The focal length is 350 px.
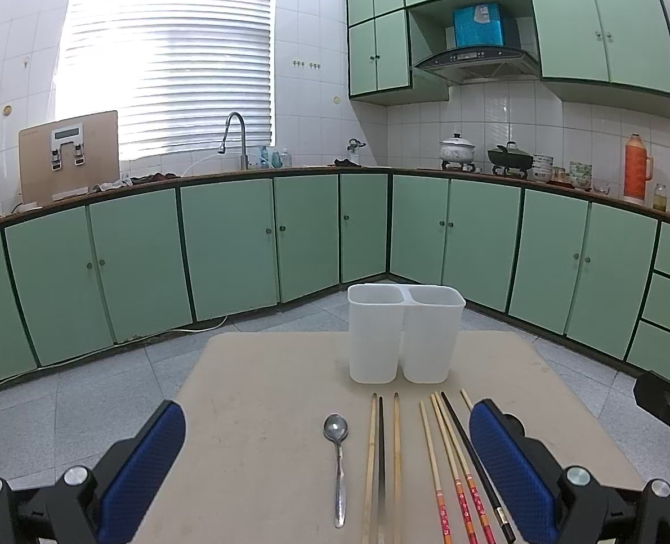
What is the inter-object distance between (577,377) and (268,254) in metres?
1.66

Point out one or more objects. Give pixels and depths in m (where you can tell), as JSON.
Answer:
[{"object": "white two-compartment holder", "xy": [405, 333], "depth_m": 0.436}, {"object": "beige table", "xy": [259, 503], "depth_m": 0.264}, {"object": "faucet", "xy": [244, 139], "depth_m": 2.002}, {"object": "orange thermos", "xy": [637, 169]}, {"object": "metal spoon", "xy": [339, 470], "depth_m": 0.307}]

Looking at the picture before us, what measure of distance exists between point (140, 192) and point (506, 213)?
1.78 m

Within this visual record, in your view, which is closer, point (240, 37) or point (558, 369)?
point (558, 369)

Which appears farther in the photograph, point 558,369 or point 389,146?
point 389,146

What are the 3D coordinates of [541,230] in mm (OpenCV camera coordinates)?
(1020, -231, 1494)

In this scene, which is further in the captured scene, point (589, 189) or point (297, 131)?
point (297, 131)

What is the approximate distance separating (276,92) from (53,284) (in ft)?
6.07

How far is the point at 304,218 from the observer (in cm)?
190.6

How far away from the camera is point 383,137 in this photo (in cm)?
287.1

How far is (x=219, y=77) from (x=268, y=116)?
456mm

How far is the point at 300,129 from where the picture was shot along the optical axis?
7.802 ft

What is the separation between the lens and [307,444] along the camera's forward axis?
34.7 cm

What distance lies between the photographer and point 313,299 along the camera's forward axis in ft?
6.98

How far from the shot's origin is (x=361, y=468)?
311 mm

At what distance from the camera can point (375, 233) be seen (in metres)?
2.30

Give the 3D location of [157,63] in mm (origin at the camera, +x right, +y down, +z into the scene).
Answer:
(-1070, -1328, 1648)

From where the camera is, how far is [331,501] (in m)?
0.27
